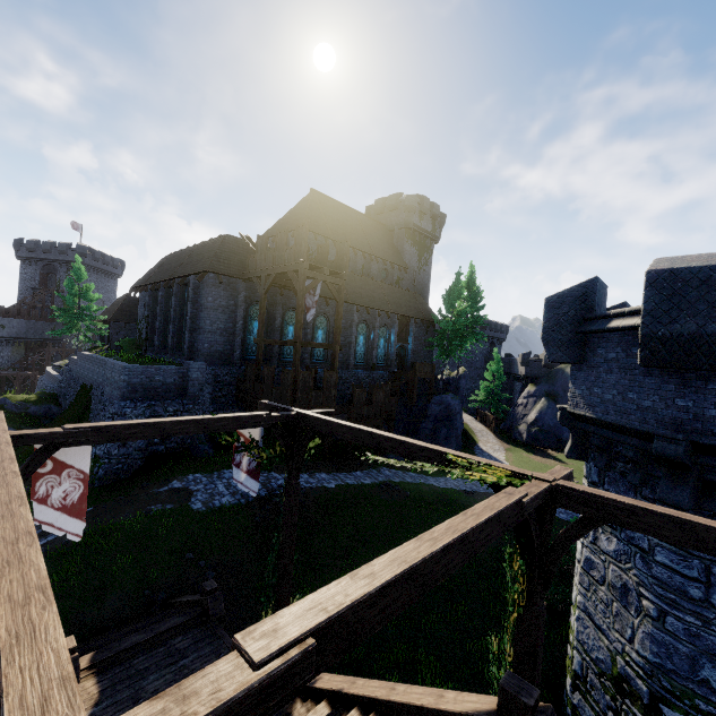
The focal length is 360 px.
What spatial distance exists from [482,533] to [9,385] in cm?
6890

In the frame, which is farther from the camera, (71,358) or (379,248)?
(379,248)

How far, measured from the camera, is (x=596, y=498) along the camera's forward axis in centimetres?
493

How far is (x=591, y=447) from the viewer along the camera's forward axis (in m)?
9.61

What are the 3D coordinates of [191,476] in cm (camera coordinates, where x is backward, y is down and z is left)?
(-1716, 561, 789)

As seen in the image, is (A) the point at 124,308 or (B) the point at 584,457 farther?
(A) the point at 124,308

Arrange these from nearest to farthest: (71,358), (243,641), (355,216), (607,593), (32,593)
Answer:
(243,641)
(32,593)
(607,593)
(71,358)
(355,216)

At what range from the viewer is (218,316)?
23.6 metres

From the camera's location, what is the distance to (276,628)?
211 centimetres

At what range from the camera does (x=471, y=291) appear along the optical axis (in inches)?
1710

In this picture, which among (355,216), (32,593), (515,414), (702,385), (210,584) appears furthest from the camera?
(515,414)

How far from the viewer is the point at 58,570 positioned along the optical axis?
11351 millimetres

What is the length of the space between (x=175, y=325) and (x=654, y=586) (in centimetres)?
2785

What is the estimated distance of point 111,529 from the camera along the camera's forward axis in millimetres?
13234

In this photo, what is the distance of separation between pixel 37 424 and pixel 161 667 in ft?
94.9

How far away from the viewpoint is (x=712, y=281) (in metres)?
6.14

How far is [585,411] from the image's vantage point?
9.21 meters

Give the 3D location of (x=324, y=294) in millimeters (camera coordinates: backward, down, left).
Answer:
(-29450, -5189, 2773)

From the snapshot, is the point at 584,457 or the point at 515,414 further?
the point at 515,414

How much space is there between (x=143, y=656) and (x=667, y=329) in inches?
497

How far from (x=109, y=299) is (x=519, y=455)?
73.0 meters

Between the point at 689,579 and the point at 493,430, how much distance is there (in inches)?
1580

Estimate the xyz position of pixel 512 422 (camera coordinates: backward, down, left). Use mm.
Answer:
(-50252, 8885, -21469)
